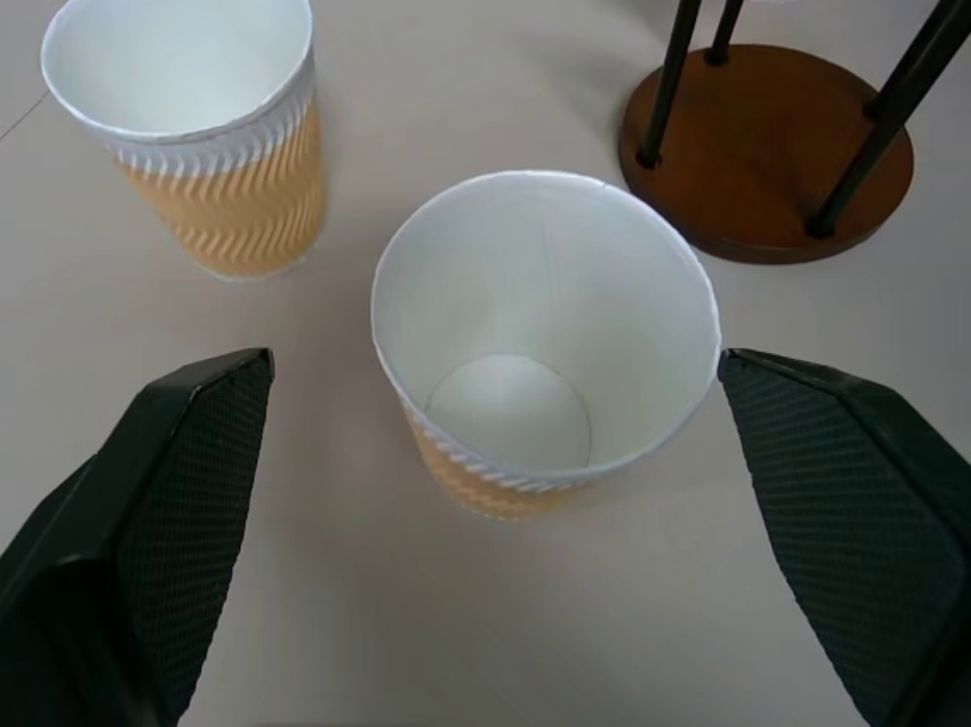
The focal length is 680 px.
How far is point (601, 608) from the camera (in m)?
0.192
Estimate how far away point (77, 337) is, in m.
0.240
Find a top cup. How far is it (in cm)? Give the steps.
Pixel: (176, 57)
Opposite edges: (130, 175), (311, 19)
Apparent size = sqrt((311 - 130)**2 + (175 - 19)**2) = 239 px
Physical size ~ 6.9 cm
Depth = focal length * physical size / apparent size = 680 * 6.9 / 239 = 19.6 cm
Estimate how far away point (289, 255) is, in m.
0.246
